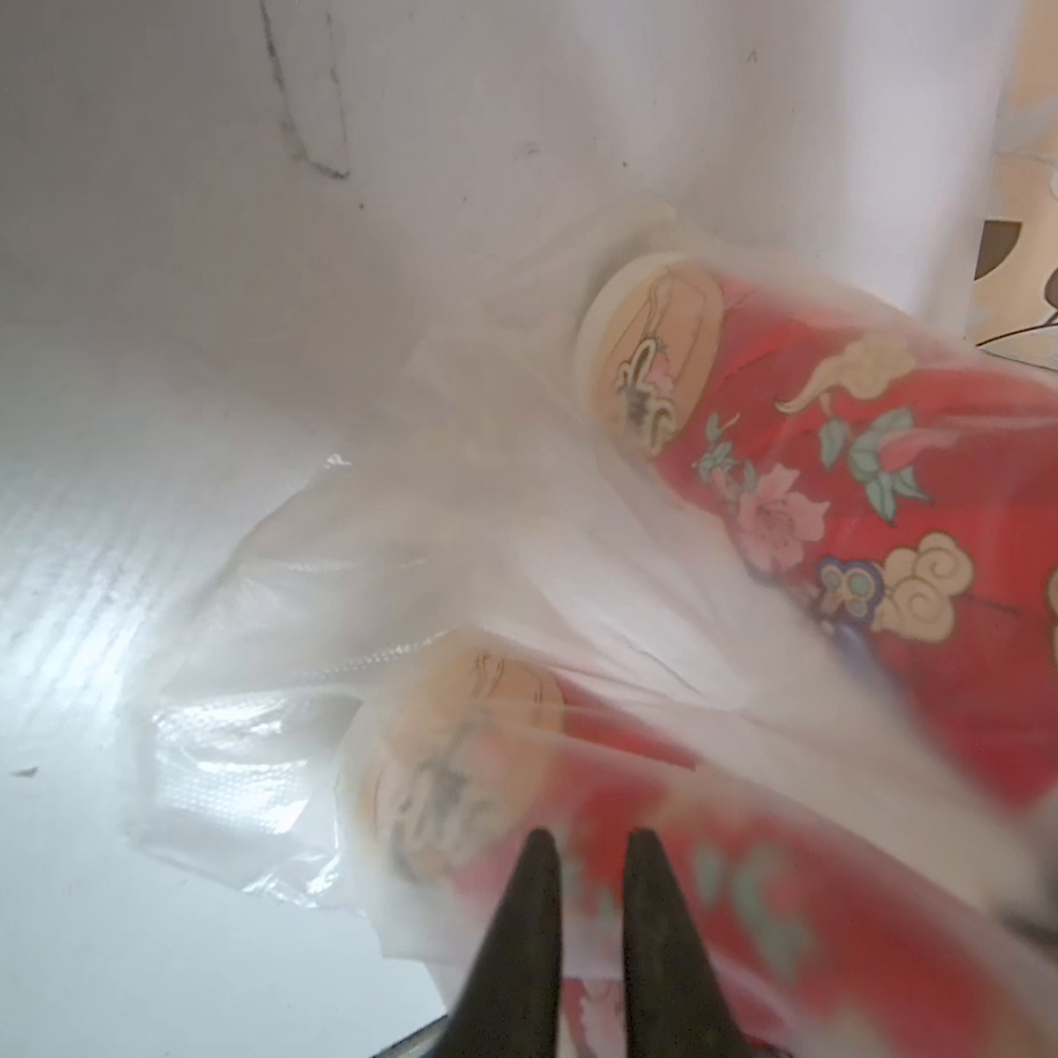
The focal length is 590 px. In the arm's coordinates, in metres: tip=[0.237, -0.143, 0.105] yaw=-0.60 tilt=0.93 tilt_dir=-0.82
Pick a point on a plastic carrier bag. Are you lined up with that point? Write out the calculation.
Plastic carrier bag: pixel (981, 648)
Spot straight below the gripper: (596, 859)
Offset right in the image ≈ 0.057 m
Offset up in the image ≈ 0.022 m
Image right, in the arm's axes = (cos(yaw), sin(yaw)) = (cos(-0.60), sin(-0.60)) = (0.825, -0.565)
Image up, in the arm's axes = (-sin(yaw), cos(yaw)) = (0.565, 0.825)
Move = offset right × image right + offset up × image up = 0.057 × (0.825, -0.565) + 0.022 × (0.565, 0.825) = (0.059, -0.014) m
New position = tip + move = (0.237, -0.143) + (0.059, -0.014) = (0.296, -0.157) m
Distance to move = √(0.059² + (-0.014)²) = 0.061 m
Lined up (within 0.02 m)? 0.061 ≥ 0.02, so no
